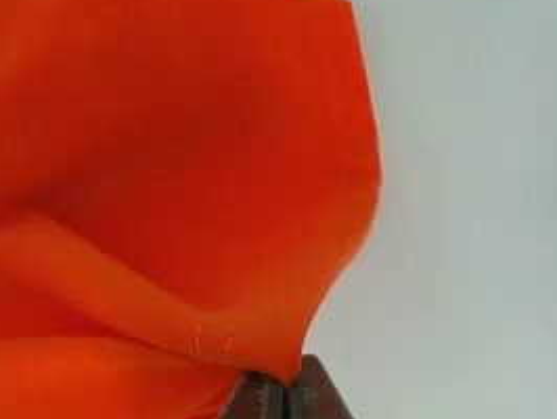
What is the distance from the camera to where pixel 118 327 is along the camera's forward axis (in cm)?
24.9

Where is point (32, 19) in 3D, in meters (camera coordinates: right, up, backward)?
(-0.076, 0.059, -0.261)

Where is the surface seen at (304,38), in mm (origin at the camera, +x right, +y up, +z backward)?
(9, 55, -270)

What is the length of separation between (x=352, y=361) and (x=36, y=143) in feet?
0.444

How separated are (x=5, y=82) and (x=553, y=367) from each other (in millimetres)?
217

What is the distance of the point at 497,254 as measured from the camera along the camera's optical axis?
0.964 ft

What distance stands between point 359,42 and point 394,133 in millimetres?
34

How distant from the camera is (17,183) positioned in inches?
10.63

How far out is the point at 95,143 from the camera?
26.9 cm

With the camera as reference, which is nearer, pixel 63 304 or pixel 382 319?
pixel 63 304

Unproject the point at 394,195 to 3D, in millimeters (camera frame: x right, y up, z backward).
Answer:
(41, 4, -290)

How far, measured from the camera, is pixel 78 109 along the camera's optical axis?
267mm

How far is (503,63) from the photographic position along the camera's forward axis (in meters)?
0.280

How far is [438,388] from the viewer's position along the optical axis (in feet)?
0.998

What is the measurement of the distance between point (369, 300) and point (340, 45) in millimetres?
91

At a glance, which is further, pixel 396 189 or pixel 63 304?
pixel 396 189

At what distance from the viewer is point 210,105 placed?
270 millimetres

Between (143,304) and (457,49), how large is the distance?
13.4 centimetres

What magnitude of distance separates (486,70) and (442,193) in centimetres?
4.4

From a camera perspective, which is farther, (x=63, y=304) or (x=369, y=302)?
(x=369, y=302)

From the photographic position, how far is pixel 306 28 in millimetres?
270
